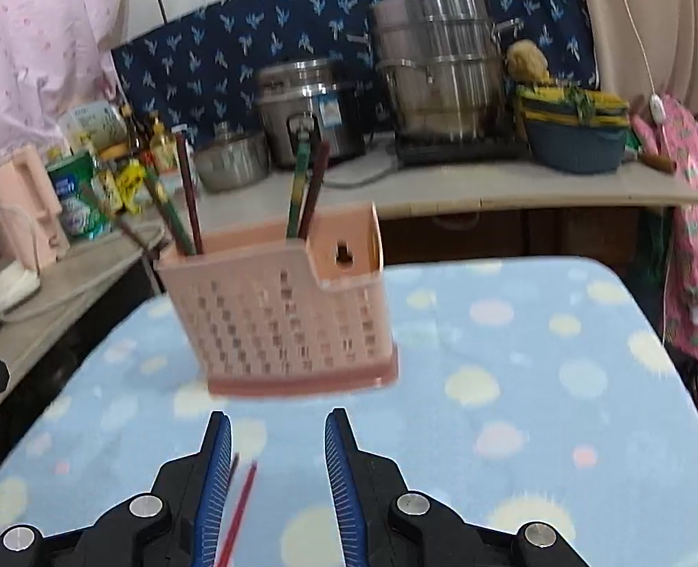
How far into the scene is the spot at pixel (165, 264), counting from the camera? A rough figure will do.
approx. 13 in
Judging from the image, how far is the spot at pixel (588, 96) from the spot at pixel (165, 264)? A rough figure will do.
approx. 29 in
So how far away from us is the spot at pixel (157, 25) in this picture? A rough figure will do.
approx. 45 in
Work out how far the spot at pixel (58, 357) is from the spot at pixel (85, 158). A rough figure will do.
approx. 19 in
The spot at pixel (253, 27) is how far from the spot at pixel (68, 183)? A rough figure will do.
approx. 27 in
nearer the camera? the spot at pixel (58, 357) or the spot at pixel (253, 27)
the spot at pixel (58, 357)
